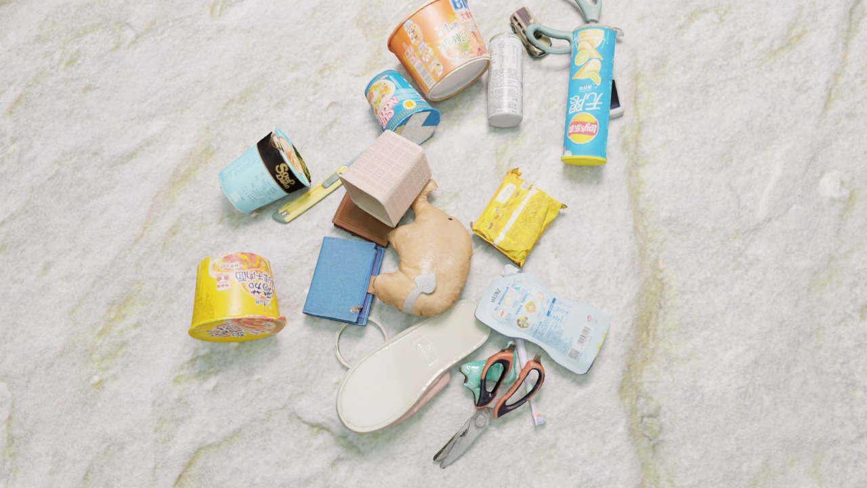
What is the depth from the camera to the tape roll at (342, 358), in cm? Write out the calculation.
Edges: (335, 356), (381, 322)
True size across the line of sight ≈ 8.9 cm
Size in the image = √((381 - 335)² + (356 - 322)²) = 57 px
Focal length ≈ 620 px
Distance from the camera = focal length · true size / size in the image = 620 · 8.9 / 57 = 96.8 cm
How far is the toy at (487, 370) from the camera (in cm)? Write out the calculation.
Edges: (463, 385), (515, 360)
True size across the line of sight ≈ 8.7 cm
Size in the image = √((515 - 463)² + (385 - 360)²) = 58 px
Distance from the camera = focal length · true size / size in the image = 620 · 8.7 / 58 = 93.0 cm
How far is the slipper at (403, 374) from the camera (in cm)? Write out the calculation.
Edges: (340, 421), (481, 323)
True size across the line of sight ≈ 26.0 cm
Size in the image = √((481 - 340)² + (421 - 323)²) = 172 px
Distance from the camera = focal length · true size / size in the image = 620 · 26.0 / 172 = 93.7 cm
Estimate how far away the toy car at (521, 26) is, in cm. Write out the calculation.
Edges: (514, 11), (545, 55)
True size across the line of sight ≈ 9.1 cm
Size in the image = √((545 - 514)² + (55 - 11)²) = 54 px
Distance from the camera = focal length · true size / size in the image = 620 · 9.1 / 54 = 104.5 cm
